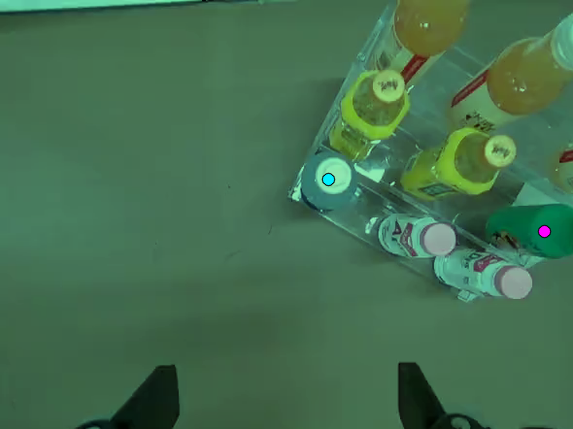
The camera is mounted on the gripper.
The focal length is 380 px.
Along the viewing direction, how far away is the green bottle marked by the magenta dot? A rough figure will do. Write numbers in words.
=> four hundred twenty-seven millimetres
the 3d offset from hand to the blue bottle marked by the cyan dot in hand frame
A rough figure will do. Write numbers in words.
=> right: twenty-six millimetres / up: eighty-five millimetres / forward: two hundred sixty-six millimetres
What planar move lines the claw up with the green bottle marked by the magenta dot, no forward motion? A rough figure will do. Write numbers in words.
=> right: two hundred seventy-three millimetres / up: twenty-six millimetres
